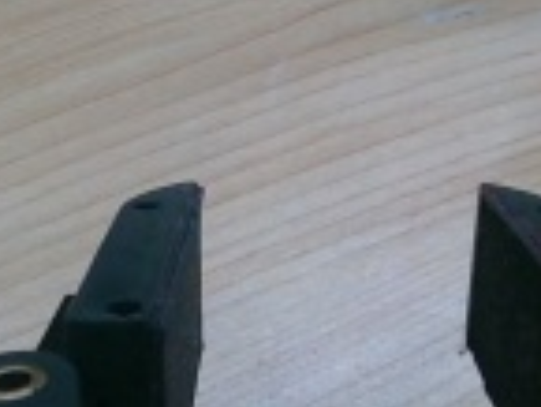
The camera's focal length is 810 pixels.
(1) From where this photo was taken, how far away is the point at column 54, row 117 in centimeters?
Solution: 18.6 centimetres
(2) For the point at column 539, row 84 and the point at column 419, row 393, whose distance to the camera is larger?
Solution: The point at column 539, row 84
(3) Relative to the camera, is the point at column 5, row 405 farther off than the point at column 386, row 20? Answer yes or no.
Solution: No
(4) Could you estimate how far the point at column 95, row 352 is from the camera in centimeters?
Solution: 7.2 centimetres
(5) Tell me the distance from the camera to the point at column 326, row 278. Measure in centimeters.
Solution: 15.8 centimetres
